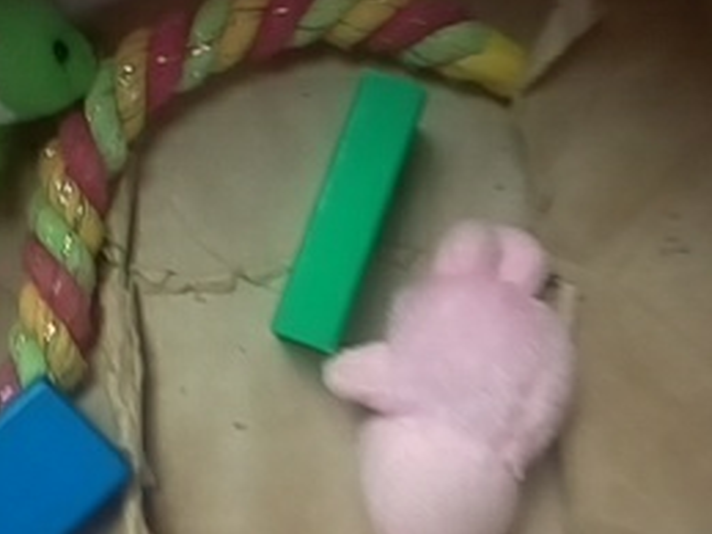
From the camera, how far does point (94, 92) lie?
0.694ft

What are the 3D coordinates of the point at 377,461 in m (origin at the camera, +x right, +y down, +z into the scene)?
(0.005, 0.041, 0.195)

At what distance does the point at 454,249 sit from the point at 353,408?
0.048 m

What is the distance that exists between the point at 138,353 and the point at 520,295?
0.091m

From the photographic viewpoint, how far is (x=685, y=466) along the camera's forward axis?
0.219m

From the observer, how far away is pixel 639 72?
22.8cm

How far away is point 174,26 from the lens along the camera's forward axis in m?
0.217

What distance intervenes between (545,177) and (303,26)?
0.221ft

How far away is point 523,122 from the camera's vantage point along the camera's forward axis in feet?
0.727

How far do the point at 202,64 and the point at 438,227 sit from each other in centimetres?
7.0

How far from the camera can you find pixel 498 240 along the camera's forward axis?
0.215m

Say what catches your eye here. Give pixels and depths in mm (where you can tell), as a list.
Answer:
- pink plush toy (463, 408): 189 mm
- green block (350, 210): 201 mm
- rope toy (136, 86)

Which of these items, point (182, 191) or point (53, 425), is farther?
point (182, 191)

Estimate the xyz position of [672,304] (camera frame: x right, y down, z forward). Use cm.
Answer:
(7.7, 0.9, 22.8)

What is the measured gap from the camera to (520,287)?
20.4cm

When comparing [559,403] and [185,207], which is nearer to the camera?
[559,403]

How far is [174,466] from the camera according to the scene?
0.714ft
